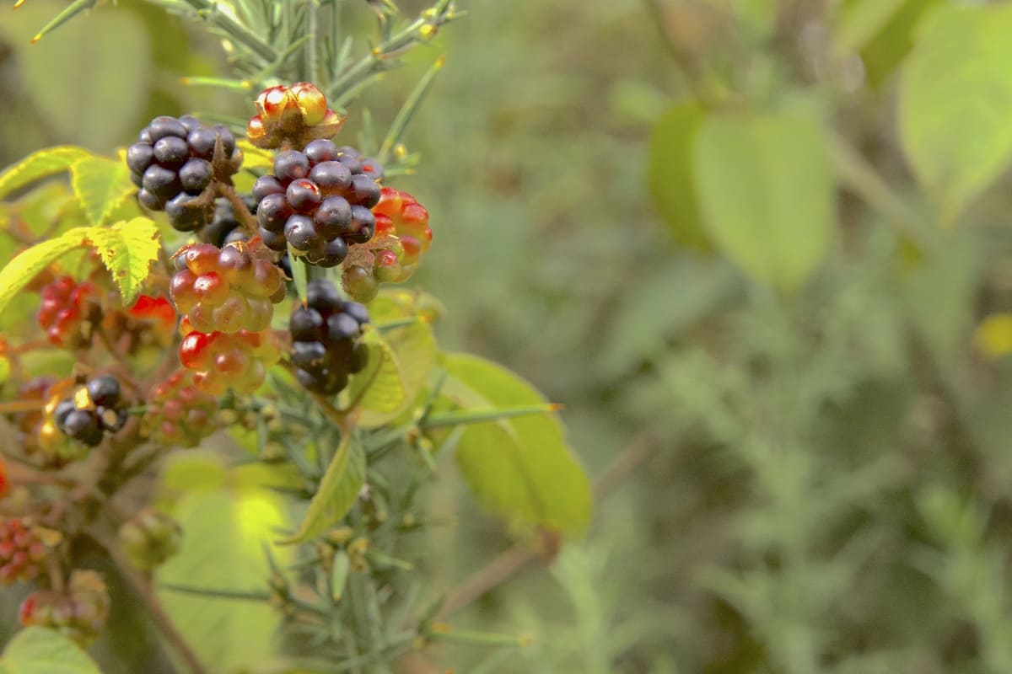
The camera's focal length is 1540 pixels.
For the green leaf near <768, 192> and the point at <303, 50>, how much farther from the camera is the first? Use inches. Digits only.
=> 5.4
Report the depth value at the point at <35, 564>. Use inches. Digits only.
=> 10.2
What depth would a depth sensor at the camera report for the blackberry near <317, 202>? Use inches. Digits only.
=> 8.8
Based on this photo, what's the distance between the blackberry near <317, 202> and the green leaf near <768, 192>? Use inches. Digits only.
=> 7.9
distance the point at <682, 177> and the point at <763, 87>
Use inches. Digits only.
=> 1.5
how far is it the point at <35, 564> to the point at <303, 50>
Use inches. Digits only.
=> 3.9
